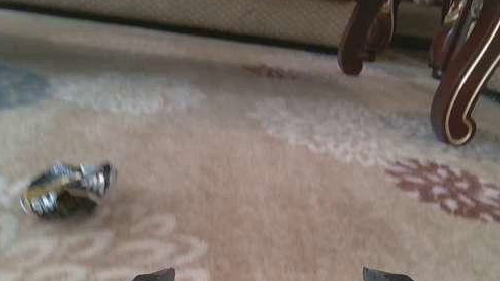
The distance from the camera to the scrap is 39.0 cm.
From the image, the width of the scrap is estimated at 8.6 cm.
